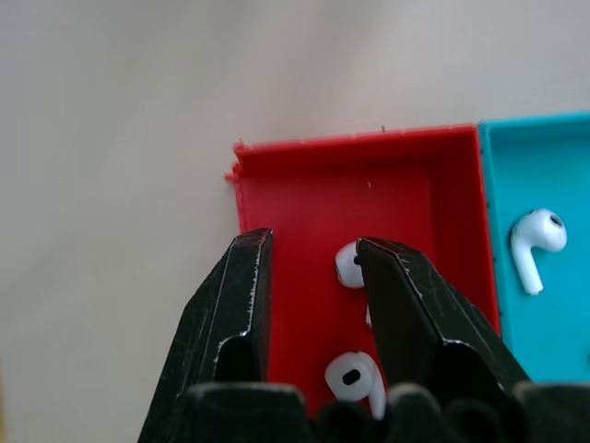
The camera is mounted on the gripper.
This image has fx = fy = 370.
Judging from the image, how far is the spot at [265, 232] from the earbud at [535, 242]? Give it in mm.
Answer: 102mm
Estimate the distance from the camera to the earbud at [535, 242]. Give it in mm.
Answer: 131mm
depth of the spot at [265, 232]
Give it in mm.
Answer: 94mm
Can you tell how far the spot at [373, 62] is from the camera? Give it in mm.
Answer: 138mm
